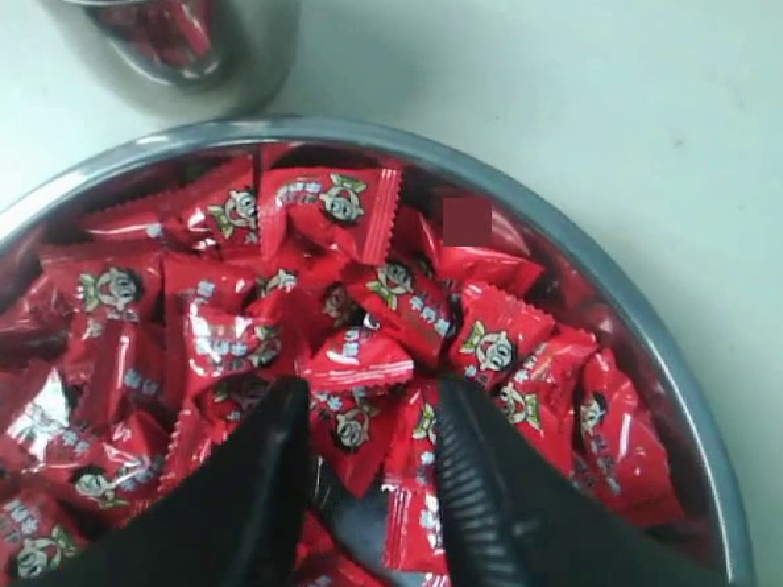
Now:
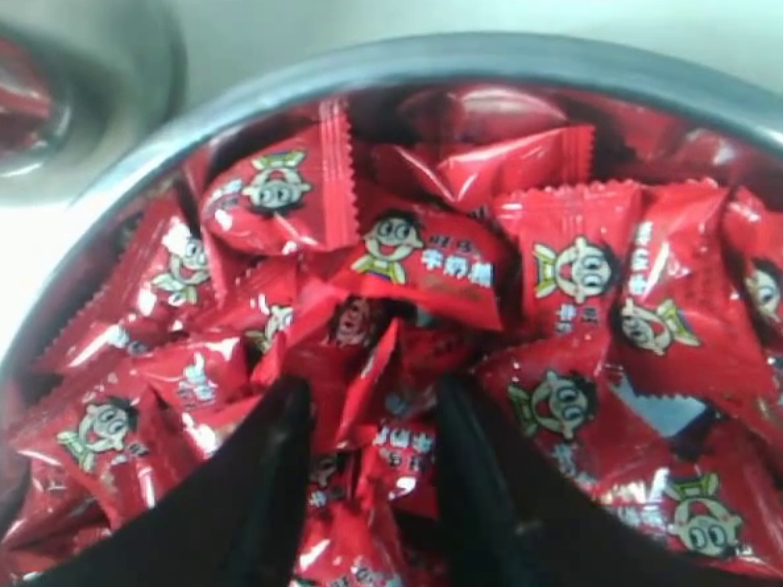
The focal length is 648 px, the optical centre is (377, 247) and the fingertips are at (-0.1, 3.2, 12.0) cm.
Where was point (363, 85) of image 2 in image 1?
[426, 166]
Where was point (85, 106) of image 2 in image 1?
[225, 64]
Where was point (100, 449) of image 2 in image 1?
[106, 302]
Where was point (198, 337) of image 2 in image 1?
[220, 264]
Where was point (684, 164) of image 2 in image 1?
[583, 319]
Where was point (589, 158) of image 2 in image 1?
[529, 287]
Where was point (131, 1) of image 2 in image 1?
[291, 12]
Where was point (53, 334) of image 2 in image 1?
[108, 204]
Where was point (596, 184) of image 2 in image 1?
[531, 306]
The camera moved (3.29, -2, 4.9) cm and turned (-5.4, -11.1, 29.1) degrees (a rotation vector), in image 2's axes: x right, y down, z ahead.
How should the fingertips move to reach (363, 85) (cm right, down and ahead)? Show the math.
In image 1: (426, 166)
Lens distortion: small
Without the rotation = (426, 166) rotated by (5.4, 11.1, -29.1) degrees = (488, 56)
Disparity in x = 488 - 363 = 125 px
Pixels from centre = 488 - 377 = 111 px
Depth = (focal length * move right - pixels from centre * move ahead) / disparity = (648 * 3.29 - 111 * 4.9) / 125 = (2131.92 - 543.9) / 125 = 1588.02 / 125 = 12.7 cm
Right of the camera = (x - centre x) * depth / focal length = (363 - 377) * 12.7 / 648 = -0.3 cm
Down from the camera = (y - centre y) * depth / focal length = (85 - 247) * 12.7 / 648 = -3.2 cm
From the fingertips = (right, down, depth) - fingertips = (-0.3, -3.2, 12.7) - (-0.1, 3.2, 12.0) = (-0.2, -6.4, 0.7) cm
Between the fingers? no
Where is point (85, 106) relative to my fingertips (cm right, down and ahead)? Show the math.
In image 1: (225, 64)
Lens distortion: small
Without the rotation = (225, 64) rotated by (5.4, 11.1, -29.1) degrees = (263, 73)
Disparity in x = 263 - 85 = 178 px
Pixels from centre = 263 - 377 = -114 px
Depth = (focal length * move right - pixels from centre * move ahead) / disparity = (648 * 3.29 - (-114) * 4.9) / 178 = (2131.92 - (-558.6)) / 178 = 2690.52 / 178 = 15.1 cm
Right of the camera = (x - centre x) * depth / focal length = (85 - 377) * 15.1 / 648 = -6.8 cm
Down from the camera = (y - centre y) * depth / focal length = (106 - 247) * 15.1 / 648 = -3.3 cm
From the fingertips = (right, down, depth) - fingertips = (-6.8, -3.3, 15.1) - (-0.1, 3.2, 12.0) = (-6.7, -6.5, 3.1) cm
Between the fingers? no
